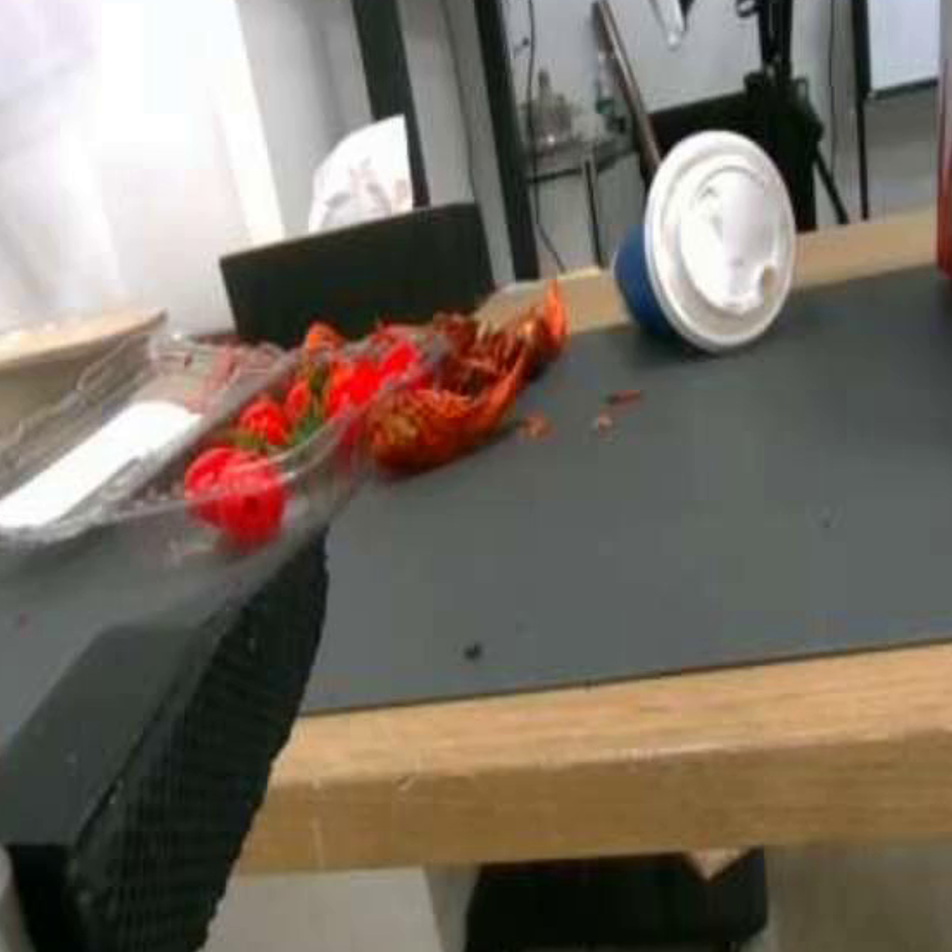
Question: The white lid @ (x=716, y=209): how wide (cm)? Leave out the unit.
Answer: 8.4

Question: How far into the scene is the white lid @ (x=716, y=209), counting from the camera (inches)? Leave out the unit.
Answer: 17.9

